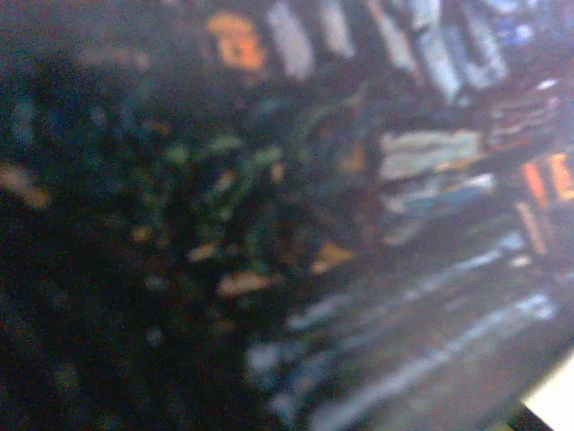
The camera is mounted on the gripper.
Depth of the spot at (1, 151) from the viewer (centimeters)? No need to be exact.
9

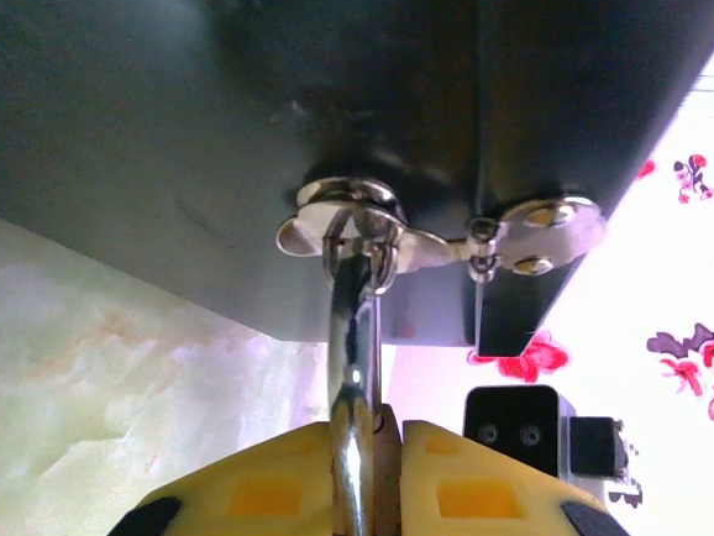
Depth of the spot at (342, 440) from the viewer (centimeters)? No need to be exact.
6

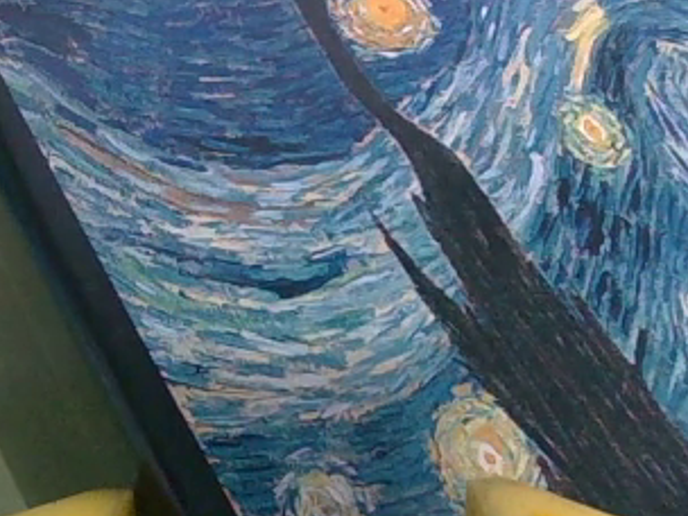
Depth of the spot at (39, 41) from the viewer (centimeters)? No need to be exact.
10

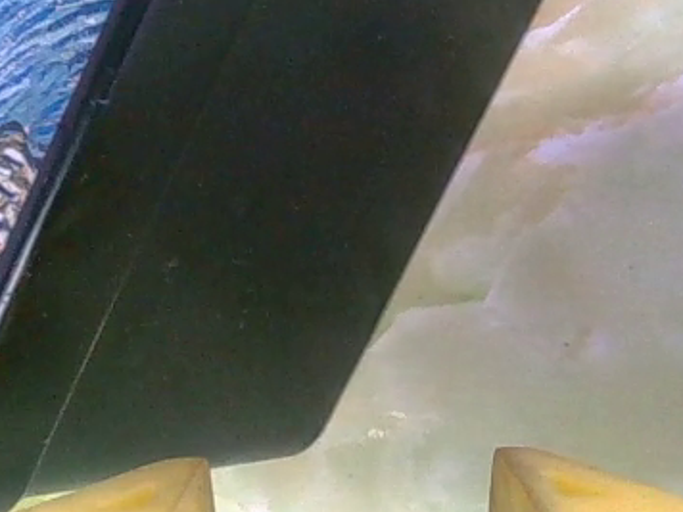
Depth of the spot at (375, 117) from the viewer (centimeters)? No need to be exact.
12

